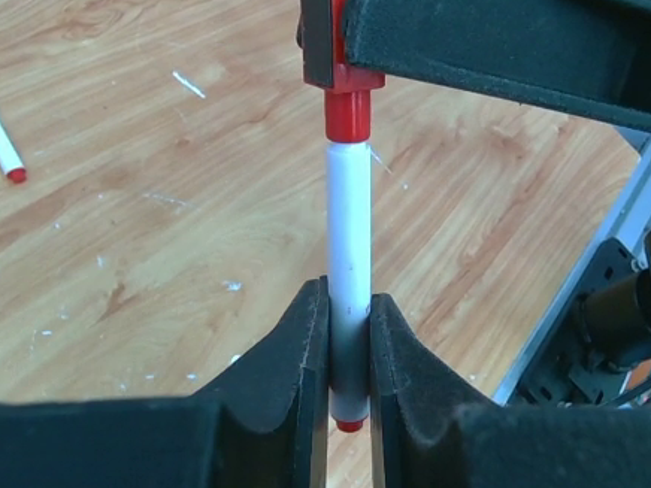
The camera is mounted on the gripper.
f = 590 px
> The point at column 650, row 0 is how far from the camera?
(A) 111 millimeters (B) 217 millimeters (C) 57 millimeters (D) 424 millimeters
A
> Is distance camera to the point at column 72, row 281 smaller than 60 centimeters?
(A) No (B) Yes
B
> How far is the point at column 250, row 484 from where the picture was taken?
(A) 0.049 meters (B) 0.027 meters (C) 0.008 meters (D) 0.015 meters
A
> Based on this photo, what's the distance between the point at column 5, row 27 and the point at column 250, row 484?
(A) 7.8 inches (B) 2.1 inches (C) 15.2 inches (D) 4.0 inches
C
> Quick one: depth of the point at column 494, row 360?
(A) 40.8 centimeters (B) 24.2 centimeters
A
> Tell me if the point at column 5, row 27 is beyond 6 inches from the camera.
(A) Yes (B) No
A
